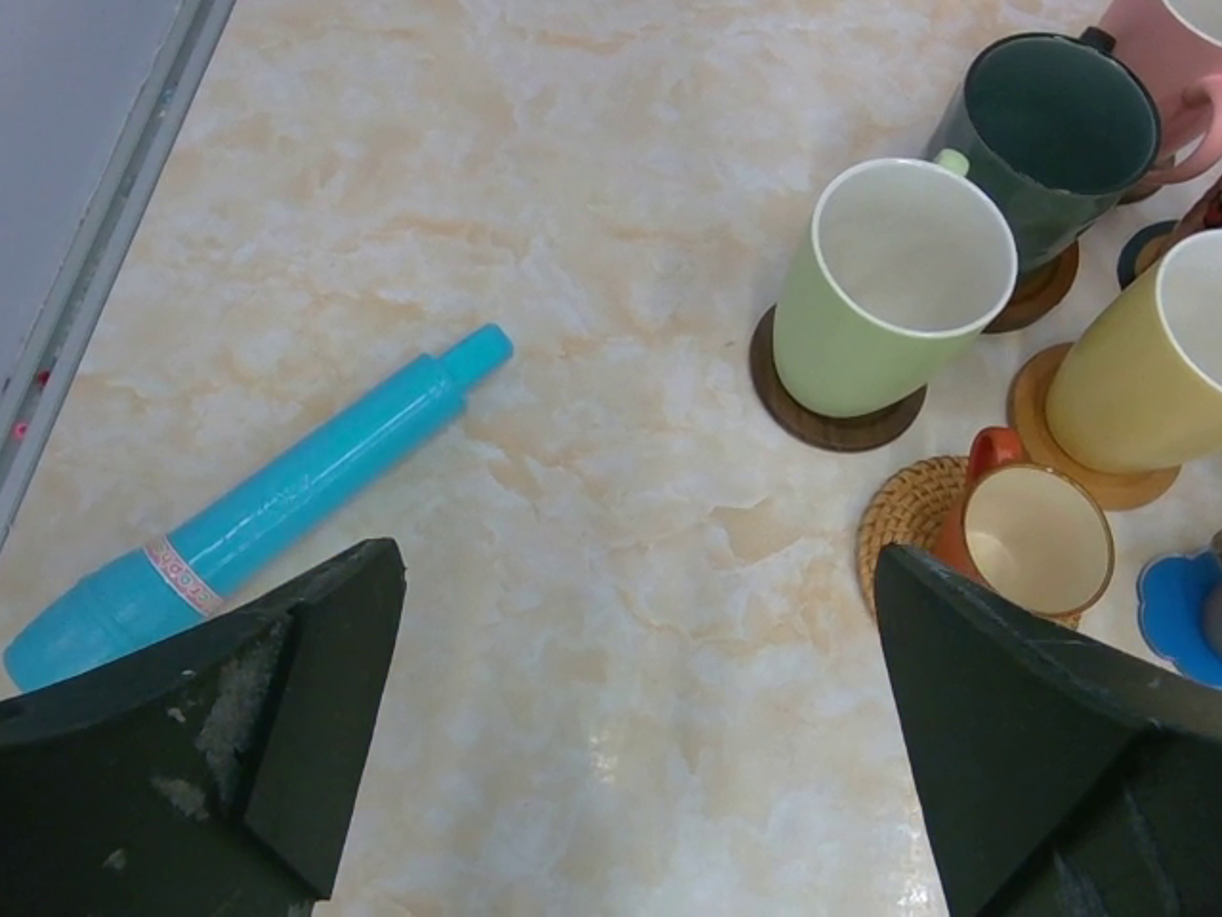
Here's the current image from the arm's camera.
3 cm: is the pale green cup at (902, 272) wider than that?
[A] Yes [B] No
[A] Yes
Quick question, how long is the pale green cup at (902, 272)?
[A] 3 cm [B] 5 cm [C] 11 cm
[C] 11 cm
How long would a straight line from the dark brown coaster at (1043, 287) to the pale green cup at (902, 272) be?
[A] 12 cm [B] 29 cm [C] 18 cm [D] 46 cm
[A] 12 cm
